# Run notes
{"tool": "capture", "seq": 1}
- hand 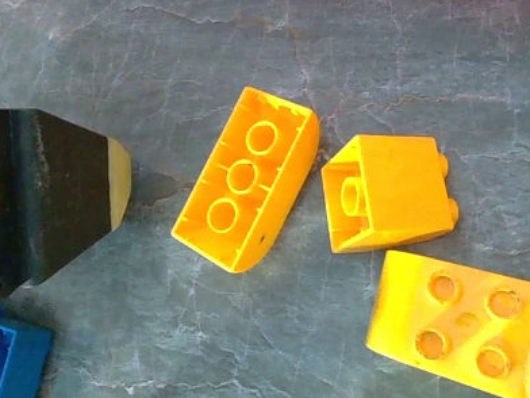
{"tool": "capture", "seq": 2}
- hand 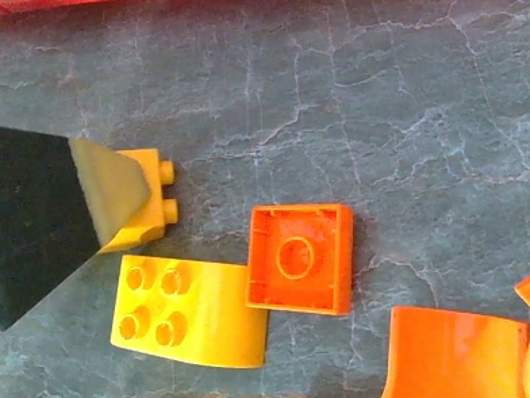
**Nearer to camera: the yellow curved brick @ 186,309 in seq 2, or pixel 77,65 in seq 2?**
The yellow curved brick @ 186,309 in seq 2

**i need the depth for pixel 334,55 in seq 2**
18.3 cm

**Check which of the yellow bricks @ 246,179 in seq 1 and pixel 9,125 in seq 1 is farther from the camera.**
The yellow bricks @ 246,179 in seq 1

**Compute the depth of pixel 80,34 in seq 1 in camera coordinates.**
29.0 cm

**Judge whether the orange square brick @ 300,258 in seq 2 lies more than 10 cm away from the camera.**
Yes

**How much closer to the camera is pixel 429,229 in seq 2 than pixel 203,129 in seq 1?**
7.9 cm

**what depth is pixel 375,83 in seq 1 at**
20.2 cm

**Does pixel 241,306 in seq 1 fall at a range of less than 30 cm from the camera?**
Yes

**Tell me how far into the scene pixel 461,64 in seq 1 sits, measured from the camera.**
18.9 cm

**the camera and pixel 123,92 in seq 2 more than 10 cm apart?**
Yes

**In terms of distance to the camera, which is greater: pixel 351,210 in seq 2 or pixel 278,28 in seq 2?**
Pixel 278,28 in seq 2

